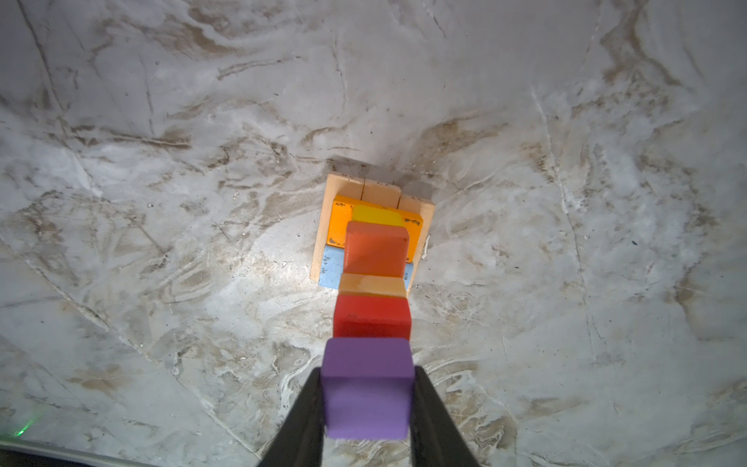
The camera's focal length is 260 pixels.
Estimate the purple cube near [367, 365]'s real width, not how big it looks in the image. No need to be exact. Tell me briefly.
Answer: About 28 millimeters across.
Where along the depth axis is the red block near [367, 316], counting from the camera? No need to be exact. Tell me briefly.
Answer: Around 102 millimeters.
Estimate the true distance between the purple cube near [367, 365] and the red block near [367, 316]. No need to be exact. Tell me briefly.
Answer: 20 millimeters
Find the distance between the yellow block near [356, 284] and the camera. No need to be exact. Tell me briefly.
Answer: 117 millimeters from the camera.
